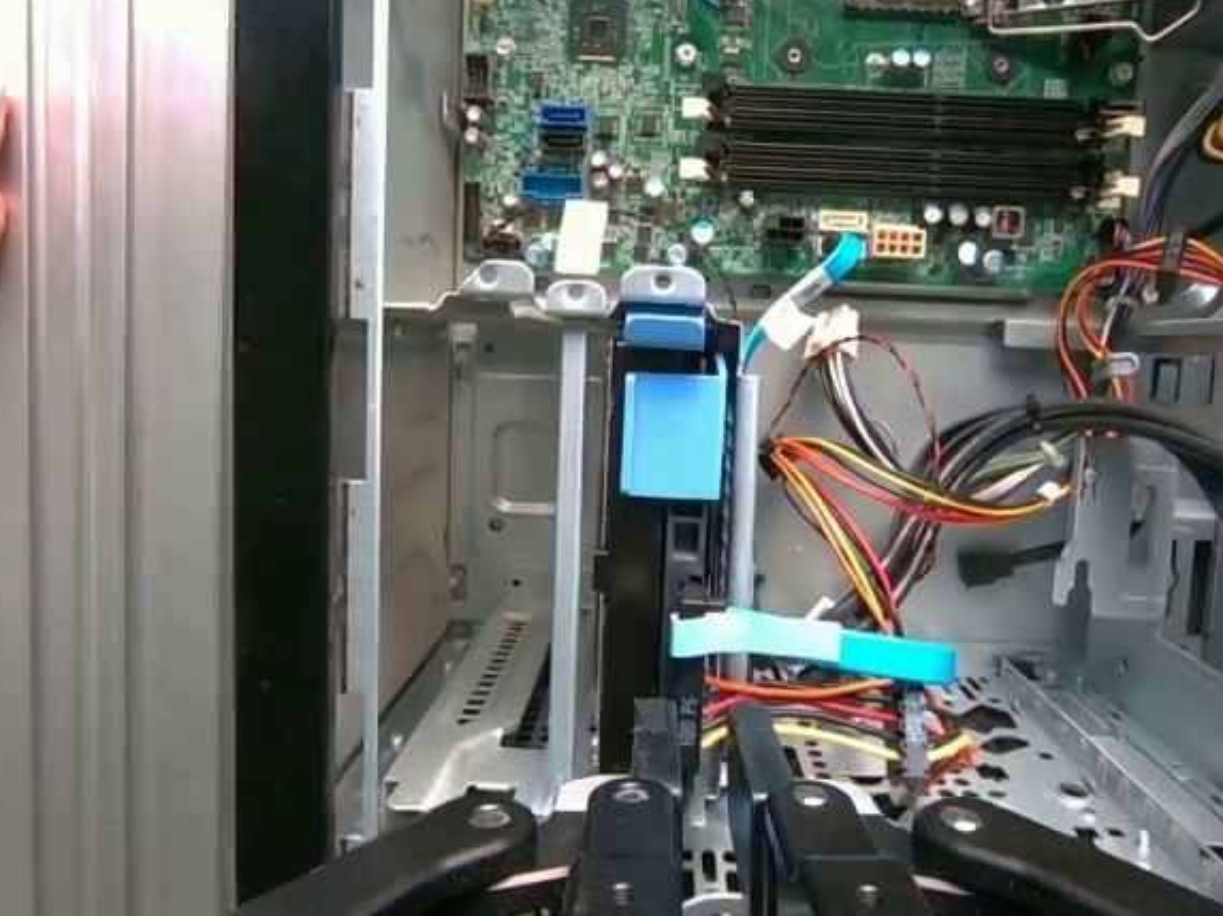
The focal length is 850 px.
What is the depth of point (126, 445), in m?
0.339
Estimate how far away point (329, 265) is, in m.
0.158
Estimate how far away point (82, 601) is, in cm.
34.5
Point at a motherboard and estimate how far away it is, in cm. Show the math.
Pixel: (771, 73)
Endpoints: (462, 91), (1132, 91)
Size in the image = 1132 − 462 = 670 px
Physical size ≈ 24.1 cm
Depth = focal length × physical size / size in the image = 850 × 24.1 / 670 = 30.6 cm
